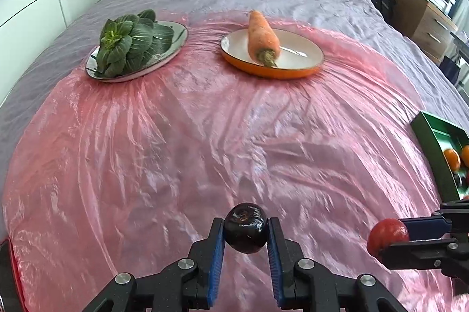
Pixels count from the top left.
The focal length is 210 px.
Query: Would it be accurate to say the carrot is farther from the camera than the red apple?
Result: Yes
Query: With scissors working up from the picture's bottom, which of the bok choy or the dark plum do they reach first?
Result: The dark plum
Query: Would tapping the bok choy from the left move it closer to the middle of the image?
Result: Yes
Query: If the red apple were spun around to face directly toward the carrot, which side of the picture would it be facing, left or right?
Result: Left
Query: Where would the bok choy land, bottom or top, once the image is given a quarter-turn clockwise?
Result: Top
